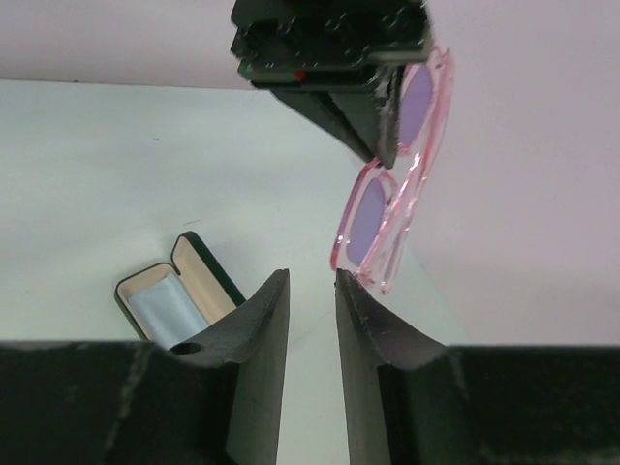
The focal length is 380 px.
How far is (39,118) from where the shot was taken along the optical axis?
17.75 inches

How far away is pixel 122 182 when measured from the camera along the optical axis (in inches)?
18.40

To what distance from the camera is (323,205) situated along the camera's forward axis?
2.127 ft

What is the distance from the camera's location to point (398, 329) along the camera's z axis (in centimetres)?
8.7

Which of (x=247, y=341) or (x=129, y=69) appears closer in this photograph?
(x=247, y=341)

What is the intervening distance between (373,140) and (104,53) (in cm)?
53.5

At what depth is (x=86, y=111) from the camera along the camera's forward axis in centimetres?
49.2

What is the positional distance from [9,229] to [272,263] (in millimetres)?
295

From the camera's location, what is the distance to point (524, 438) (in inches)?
1.17

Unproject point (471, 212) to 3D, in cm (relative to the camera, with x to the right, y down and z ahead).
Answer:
(25.8, -3.7, 62.0)

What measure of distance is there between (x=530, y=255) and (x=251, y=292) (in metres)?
0.42

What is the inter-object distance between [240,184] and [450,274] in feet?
1.30

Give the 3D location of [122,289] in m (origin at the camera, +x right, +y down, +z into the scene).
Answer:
(-0.202, 0.057, 0.397)

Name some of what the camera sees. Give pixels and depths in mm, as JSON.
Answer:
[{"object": "black case", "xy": [199, 271], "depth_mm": 395}, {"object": "pale blue cloth", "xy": [163, 308], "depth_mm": 413}]

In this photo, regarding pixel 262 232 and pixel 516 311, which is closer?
pixel 262 232

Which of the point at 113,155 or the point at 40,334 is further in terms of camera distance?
the point at 113,155

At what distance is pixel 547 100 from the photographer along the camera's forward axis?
510 mm

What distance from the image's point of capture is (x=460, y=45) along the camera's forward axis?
0.57 meters
